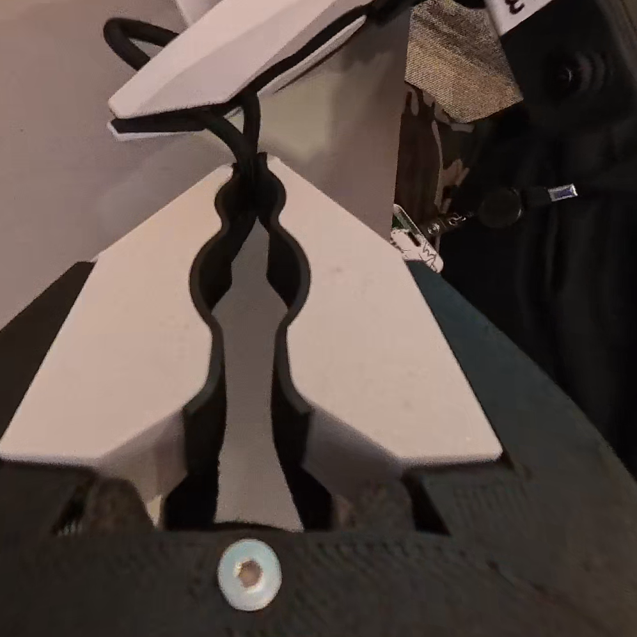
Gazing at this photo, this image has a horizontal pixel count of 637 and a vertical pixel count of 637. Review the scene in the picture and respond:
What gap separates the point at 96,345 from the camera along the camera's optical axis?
0.077 metres

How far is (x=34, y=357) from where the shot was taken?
0.074m

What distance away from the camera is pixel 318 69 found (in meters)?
0.327

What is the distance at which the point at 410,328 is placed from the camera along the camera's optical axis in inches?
3.38

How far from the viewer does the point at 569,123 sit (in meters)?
0.187

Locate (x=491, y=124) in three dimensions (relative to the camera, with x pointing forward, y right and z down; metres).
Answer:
(0.516, 0.171, -0.199)

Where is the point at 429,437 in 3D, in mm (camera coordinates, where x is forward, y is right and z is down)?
(72, 13, 14)

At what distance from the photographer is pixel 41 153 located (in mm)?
220

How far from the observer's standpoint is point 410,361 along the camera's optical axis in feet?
0.265

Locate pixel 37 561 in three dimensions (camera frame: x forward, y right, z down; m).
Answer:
(0.052, -0.028, 0.023)

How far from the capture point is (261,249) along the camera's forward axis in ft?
1.011

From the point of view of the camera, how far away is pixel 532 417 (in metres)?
0.076

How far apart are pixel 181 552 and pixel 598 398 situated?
352 millimetres
